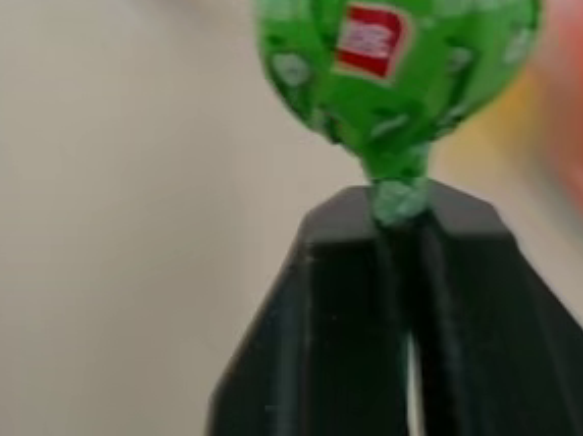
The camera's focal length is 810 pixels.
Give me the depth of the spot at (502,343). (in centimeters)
The spot at (502,343) lies at roughly 6.8 centimeters from the camera.
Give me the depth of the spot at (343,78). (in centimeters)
The spot at (343,78) lies at roughly 8.0 centimeters from the camera.
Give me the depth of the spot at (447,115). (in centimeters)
The spot at (447,115) lies at roughly 8.0 centimeters from the camera.
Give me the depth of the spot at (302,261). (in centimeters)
The spot at (302,261) lies at roughly 8.0 centimeters from the camera.
